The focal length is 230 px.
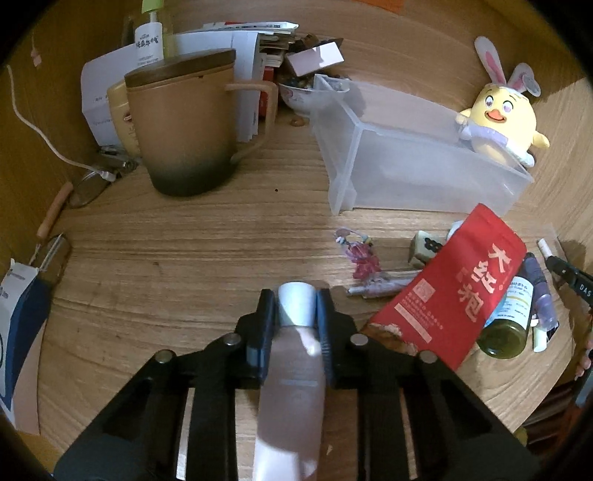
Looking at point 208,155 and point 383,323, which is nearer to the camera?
point 383,323

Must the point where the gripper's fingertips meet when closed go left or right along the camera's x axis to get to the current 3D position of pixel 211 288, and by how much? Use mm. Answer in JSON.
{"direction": "left", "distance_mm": 53}

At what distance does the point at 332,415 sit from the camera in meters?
0.091

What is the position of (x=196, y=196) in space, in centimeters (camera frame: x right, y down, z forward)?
(-8.7, -3.7, 18.3)

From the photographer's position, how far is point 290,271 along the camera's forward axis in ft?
0.478

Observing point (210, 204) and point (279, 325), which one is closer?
point (279, 325)

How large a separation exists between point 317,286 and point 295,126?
9.09 inches

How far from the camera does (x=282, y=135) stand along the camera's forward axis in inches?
10.33

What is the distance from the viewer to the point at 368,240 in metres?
0.168

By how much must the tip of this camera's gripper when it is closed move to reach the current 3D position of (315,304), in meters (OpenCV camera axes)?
(0.010, -0.002, -0.020)

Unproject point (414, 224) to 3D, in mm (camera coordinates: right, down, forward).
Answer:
(105, -13, 184)

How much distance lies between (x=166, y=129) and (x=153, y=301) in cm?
11.6

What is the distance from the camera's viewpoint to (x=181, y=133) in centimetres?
13.2

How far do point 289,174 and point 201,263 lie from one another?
0.117 meters

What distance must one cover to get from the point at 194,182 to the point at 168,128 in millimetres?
53

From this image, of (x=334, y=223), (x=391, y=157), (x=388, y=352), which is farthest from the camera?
(x=334, y=223)

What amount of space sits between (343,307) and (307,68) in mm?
292

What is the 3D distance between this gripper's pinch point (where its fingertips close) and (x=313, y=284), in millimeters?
16

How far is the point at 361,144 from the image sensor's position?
0.130 metres

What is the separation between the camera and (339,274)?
0.147 metres

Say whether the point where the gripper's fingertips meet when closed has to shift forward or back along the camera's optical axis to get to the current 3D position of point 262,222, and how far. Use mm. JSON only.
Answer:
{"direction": "forward", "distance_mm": 39}

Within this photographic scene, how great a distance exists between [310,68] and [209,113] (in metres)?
0.195

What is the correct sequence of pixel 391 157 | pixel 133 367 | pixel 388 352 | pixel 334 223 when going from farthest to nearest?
pixel 334 223
pixel 391 157
pixel 133 367
pixel 388 352

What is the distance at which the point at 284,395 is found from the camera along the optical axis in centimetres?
7.4

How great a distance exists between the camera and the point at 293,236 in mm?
164

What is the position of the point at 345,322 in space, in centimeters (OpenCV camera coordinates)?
(2.0, 3.4, 8.8)
